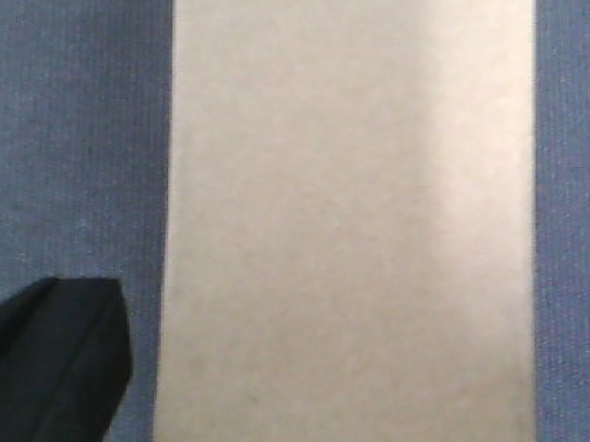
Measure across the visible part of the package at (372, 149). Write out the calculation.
Real size ≈ 5.5 cm
Edge pixels: (171, 149), (533, 149)
Size in pixels = 533 - 171 = 362 px
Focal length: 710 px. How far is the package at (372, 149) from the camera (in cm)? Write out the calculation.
Depth = focal length * real size / size in pixels = 710 * 5.5 / 362 = 10.8 cm
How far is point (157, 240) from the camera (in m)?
0.244
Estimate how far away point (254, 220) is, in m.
0.105
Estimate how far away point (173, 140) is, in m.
0.106
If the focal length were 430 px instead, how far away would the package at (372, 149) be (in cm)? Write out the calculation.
Depth = focal length * real size / size in pixels = 430 * 5.5 / 362 = 6.5 cm
